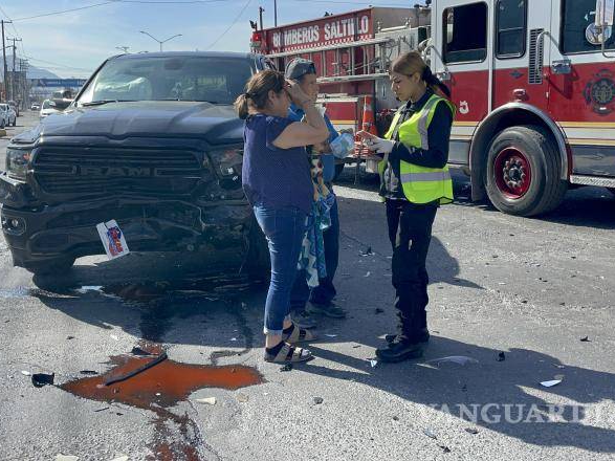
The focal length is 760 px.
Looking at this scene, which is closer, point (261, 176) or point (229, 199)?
point (261, 176)

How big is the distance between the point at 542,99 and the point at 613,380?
5201mm

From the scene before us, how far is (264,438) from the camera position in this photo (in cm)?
352

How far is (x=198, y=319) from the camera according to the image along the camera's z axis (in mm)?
5372

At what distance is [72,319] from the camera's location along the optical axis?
5.39 m

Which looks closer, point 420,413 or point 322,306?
point 420,413

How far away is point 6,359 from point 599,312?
4.03m

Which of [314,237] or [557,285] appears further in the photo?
[557,285]

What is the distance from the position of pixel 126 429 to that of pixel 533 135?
21.6ft

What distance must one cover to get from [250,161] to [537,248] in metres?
4.29

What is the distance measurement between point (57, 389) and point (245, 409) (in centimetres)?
107

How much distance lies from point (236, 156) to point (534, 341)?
233cm

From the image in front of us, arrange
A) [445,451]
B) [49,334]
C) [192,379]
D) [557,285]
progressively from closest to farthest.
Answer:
[445,451] < [192,379] < [49,334] < [557,285]

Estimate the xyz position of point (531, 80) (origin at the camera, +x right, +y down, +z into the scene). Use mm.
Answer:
(2584, -1734, 8889)

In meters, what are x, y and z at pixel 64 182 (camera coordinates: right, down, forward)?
(-1.73, -0.34, 5.37)

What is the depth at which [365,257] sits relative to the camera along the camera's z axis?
7359 mm

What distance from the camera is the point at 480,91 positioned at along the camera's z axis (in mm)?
9515

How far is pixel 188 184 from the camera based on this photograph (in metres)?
5.28

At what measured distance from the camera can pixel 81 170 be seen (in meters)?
5.32

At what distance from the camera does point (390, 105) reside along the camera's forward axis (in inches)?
444

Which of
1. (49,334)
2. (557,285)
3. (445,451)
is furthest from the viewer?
(557,285)

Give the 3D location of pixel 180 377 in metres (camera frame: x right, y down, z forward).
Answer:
(-0.71, 0.83, 4.27)

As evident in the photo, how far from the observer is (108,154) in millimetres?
5292
